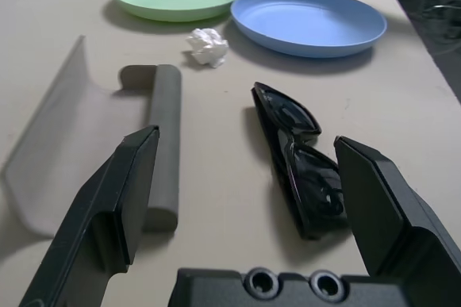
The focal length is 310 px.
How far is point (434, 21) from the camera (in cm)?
218.1
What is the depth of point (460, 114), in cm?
29.6
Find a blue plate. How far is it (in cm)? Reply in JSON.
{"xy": [297, 21], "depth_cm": 43.7}
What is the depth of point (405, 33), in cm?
42.9
